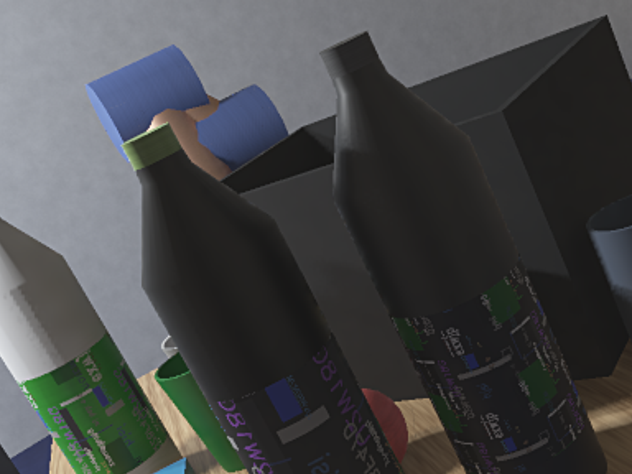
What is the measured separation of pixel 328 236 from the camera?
29.69 inches

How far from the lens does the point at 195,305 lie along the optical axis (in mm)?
518

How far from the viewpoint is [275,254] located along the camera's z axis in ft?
1.75

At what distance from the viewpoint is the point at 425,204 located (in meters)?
0.49

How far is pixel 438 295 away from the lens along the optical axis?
50.8cm

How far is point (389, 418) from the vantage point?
664 mm

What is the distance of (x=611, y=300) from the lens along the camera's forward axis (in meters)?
0.69

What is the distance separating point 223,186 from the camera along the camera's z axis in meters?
0.54

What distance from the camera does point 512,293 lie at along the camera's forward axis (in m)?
0.52

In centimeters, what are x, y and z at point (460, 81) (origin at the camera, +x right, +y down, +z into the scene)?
(14.5, -15.7, 90.7)
